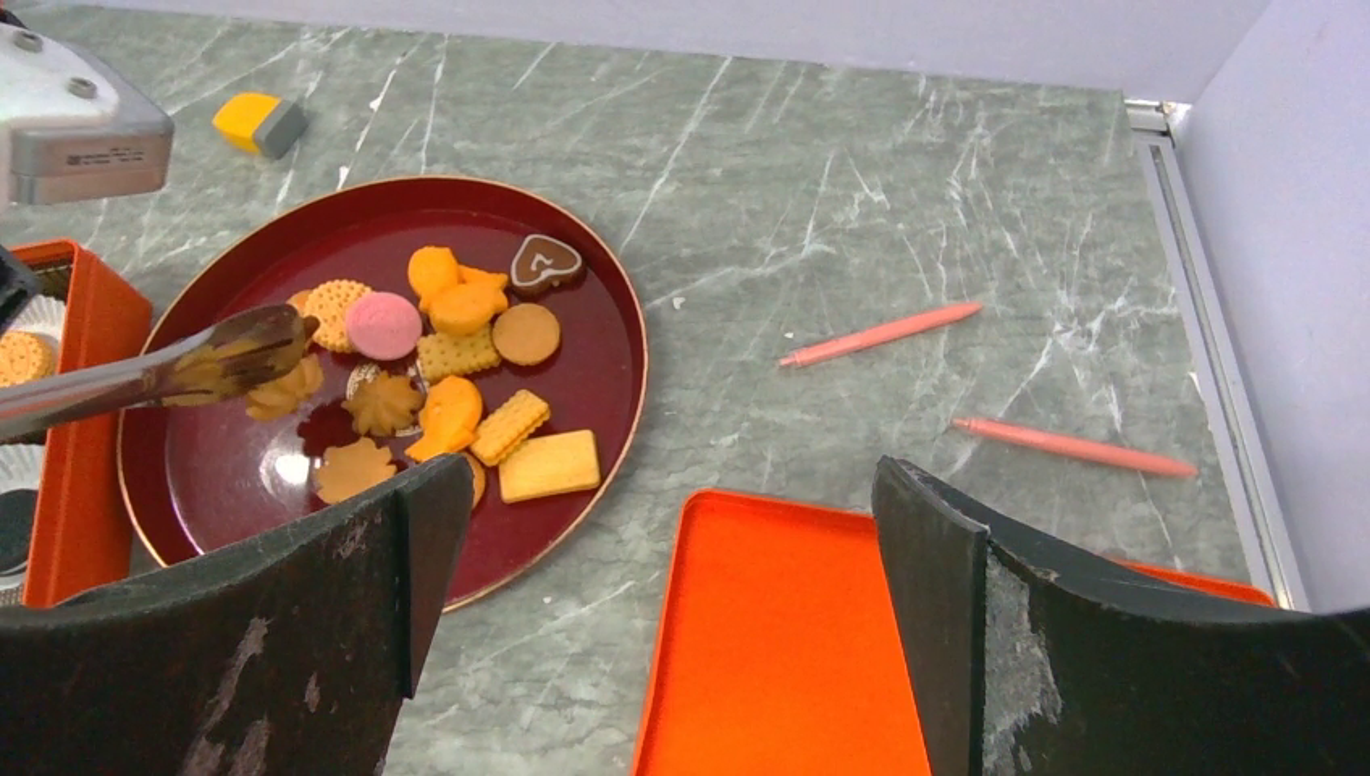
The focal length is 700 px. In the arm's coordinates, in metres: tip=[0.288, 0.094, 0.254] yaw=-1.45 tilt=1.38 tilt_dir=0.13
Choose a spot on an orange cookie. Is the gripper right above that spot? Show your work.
Orange cookie: at (525, 332)
Going straight down, the gripper lands at: (691, 653)
Offset right in the picture ≈ -0.104 m
Offset up in the picture ≈ 0.185 m
Picture right, in the arm's axes = (cos(yaw), sin(yaw)) = (cos(-1.45), sin(-1.45)) = (0.121, -0.993)
Picture up, in the arm's axes = (-sin(yaw), cos(yaw)) = (0.993, 0.121)
Move = offset right × picture right + offset up × picture up = -0.104 × (0.121, -0.993) + 0.185 × (0.993, 0.121) = (0.171, 0.126) m
Goal = tip + move = (0.288, 0.094) + (0.171, 0.126) = (0.459, 0.220) m
Distance to move = √(0.171² + 0.126²) = 0.212 m
Lined up (within 0.02 m)? 0.212 ≥ 0.02, so no
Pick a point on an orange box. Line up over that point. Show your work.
Orange box: at (83, 532)
Going straight down, the gripper lands at: (691, 653)
Offset right in the picture ≈ -0.308 m
Offset up in the picture ≈ 0.049 m
Picture right, in the arm's axes = (cos(yaw), sin(yaw)) = (cos(-1.45), sin(-1.45)) = (0.121, -0.993)
Picture up, in the arm's axes = (-sin(yaw), cos(yaw)) = (0.993, 0.121)
Move = offset right × picture right + offset up × picture up = -0.308 × (0.121, -0.993) + 0.049 × (0.993, 0.121) = (0.011, 0.312) m
Goal = tip + move = (0.288, 0.094) + (0.011, 0.312) = (0.299, 0.406) m
Distance to move = √(0.011² + 0.312²) = 0.312 m
Lined up before moving (within 0.02 m)? 0.312 ≥ 0.02, so no
